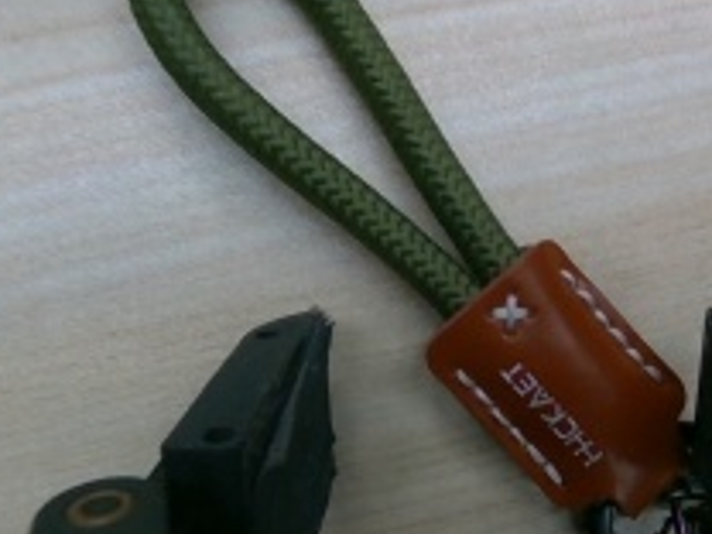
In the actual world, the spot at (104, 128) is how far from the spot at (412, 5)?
47 millimetres
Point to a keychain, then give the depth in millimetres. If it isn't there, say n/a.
(552, 374), 96 millimetres
